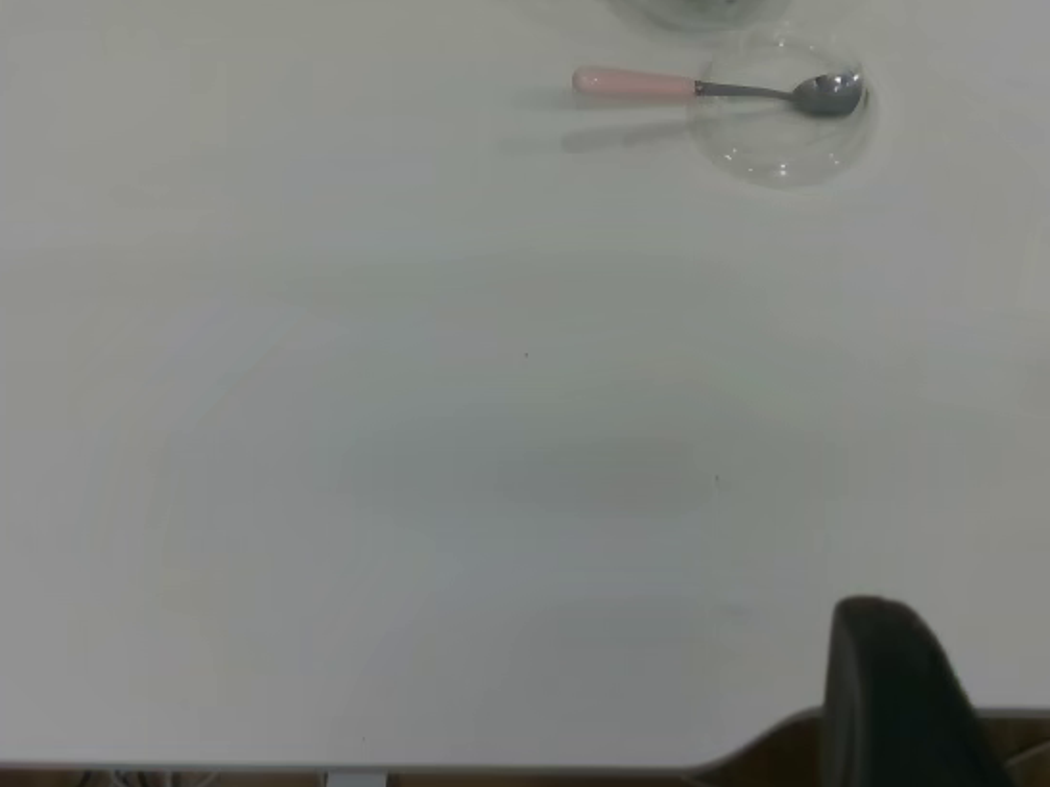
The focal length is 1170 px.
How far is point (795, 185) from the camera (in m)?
0.556
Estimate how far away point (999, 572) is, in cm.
47.6
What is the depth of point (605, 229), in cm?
54.9
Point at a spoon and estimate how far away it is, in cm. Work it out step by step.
Pixel: (834, 93)
Edge pixels: (574, 88), (862, 95)
Span in pixels = √((862 - 574)² + (95 - 88)²) = 288 px
Physical span ≈ 14.0 cm
Depth = focal length × physical span / span in pixels = 1170 × 14.0 / 288 = 56.9 cm
